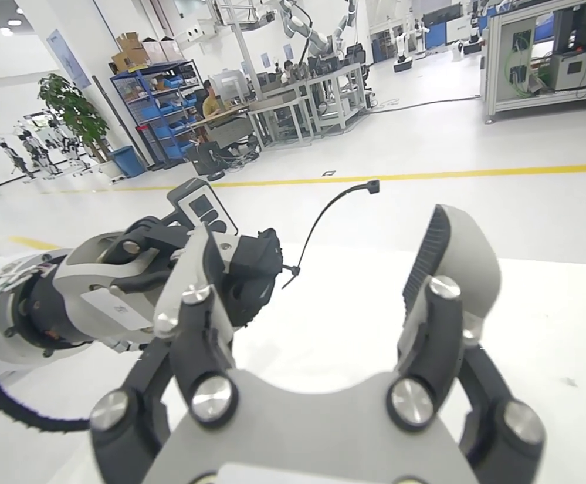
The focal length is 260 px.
* **real distance pixel <262, 201> to pixel <220, 155>:** 1.66 m
* **measured distance pixel <420, 133> to pixel <450, 200>:** 1.50 m
* **lens-to-pixel <220, 155> distance:** 3.82 m
* **distant one of pixel <262, 201>, pixel <354, 96>:** pixel <354, 96>
* **greater camera distance (pixel <35, 151>, pixel <420, 133>):** pixel <35, 151>
* **direct distance pixel <35, 151>–pixel <340, 300>:** 7.39 m
* **camera-to-pixel <340, 300> distance:** 0.44 m
* **distance camera to pixel <450, 200>:** 1.65 m
